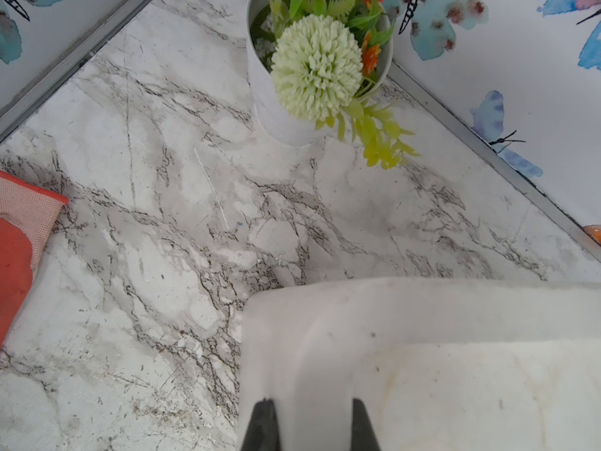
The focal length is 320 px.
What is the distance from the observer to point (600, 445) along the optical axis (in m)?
0.164

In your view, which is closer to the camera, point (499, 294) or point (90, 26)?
point (499, 294)

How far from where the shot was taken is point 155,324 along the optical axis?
31.3 centimetres

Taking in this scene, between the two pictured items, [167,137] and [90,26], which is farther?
[90,26]

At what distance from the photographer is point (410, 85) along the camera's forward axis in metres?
0.432

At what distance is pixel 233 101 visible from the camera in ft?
1.212

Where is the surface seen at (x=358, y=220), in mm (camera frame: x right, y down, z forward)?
(67, -5, 380)

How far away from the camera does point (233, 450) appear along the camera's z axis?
0.310 m

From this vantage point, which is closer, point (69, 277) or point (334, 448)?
point (334, 448)

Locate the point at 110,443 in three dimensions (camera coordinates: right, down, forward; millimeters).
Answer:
(-175, 187, 288)

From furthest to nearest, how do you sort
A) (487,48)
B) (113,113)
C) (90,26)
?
(90,26)
(487,48)
(113,113)

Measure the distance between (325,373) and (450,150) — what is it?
0.422 meters

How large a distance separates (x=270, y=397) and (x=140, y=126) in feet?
1.096

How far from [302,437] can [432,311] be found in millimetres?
42

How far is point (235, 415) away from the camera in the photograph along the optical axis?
12.41 inches

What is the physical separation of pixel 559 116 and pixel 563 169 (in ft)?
0.261

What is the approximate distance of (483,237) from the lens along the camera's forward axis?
1.369 feet

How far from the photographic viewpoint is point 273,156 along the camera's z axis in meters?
0.369

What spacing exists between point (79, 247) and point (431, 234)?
38.7cm

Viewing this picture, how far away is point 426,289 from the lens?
8.2 cm

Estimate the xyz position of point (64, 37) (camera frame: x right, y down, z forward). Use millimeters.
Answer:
(-274, -204, 376)

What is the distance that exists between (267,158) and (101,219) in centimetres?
18.0

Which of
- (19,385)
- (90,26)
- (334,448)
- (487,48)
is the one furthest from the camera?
(90,26)
